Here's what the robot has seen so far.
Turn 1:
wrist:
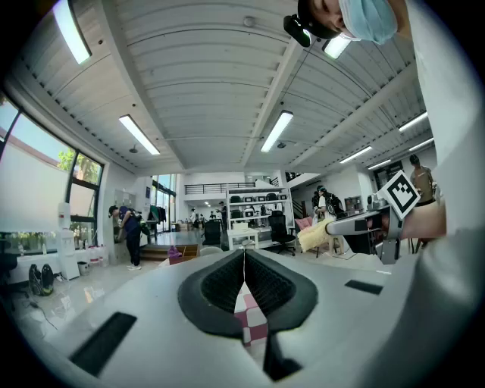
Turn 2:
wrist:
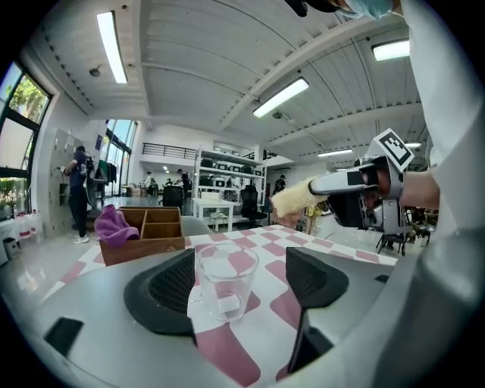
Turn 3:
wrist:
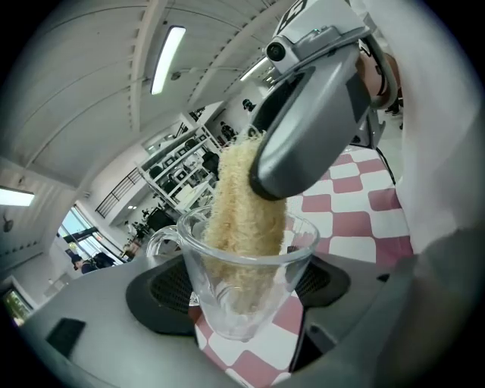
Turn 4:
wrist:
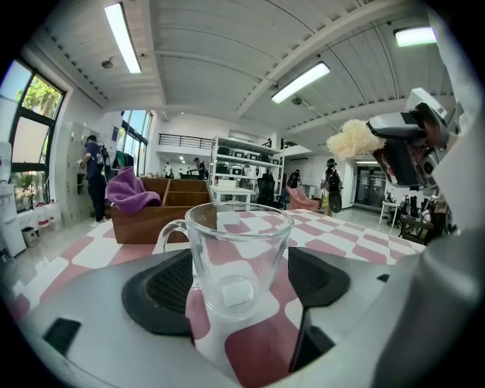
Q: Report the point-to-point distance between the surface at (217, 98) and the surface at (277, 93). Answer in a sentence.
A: The surface at (217, 98) and the surface at (277, 93) sit about 4.8 ft from each other.
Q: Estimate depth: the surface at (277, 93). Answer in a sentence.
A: The surface at (277, 93) has a depth from the camera of 5.3 ft.
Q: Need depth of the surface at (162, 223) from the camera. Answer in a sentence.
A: The z-distance from the camera to the surface at (162, 223) is 0.6 ft.
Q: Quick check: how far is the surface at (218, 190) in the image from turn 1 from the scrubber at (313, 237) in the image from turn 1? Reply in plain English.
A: Straight-line distance, the surface at (218, 190) in the image from turn 1 to the scrubber at (313, 237) in the image from turn 1: 16.9 ft.
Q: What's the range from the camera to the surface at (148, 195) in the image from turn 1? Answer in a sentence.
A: The surface at (148, 195) in the image from turn 1 appears at a camera distance of 12.6 ft.
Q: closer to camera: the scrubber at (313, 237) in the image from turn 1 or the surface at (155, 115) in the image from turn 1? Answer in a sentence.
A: Of the scrubber at (313, 237) in the image from turn 1 and the surface at (155, 115) in the image from turn 1, the shallower in depth is the scrubber at (313, 237) in the image from turn 1.
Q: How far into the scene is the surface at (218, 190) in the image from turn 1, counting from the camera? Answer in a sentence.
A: The surface at (218, 190) in the image from turn 1 has a depth from the camera of 17.0 ft.
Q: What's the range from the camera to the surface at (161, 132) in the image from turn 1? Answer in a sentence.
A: The depth of the surface at (161, 132) in the image from turn 1 is 5.8 ft.
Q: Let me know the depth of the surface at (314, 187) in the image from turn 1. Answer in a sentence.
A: Looking through the camera, the surface at (314, 187) in the image from turn 1 is about 16.5 ft away.
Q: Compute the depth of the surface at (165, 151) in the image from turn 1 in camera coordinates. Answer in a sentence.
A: Measured from the camera, the surface at (165, 151) in the image from turn 1 is 8.6 ft away.
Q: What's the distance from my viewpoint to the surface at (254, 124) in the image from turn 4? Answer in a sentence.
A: The distance from the camera to the surface at (254, 124) in the image from turn 4 comes out to 10.3 ft.
